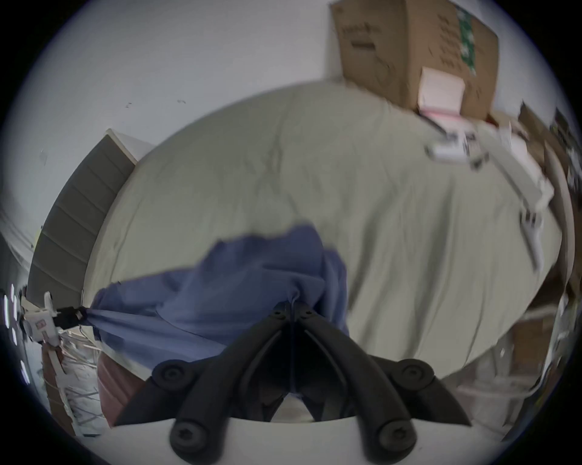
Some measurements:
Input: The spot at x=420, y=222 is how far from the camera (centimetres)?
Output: 20.0 centimetres.
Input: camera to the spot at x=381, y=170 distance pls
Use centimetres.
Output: 26.2 centimetres.
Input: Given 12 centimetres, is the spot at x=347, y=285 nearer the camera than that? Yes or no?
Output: No.
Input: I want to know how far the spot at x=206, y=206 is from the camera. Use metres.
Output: 0.317 metres.
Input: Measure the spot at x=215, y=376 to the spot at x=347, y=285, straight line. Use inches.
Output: 6.7 inches.
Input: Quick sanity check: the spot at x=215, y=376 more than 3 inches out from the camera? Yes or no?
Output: No.
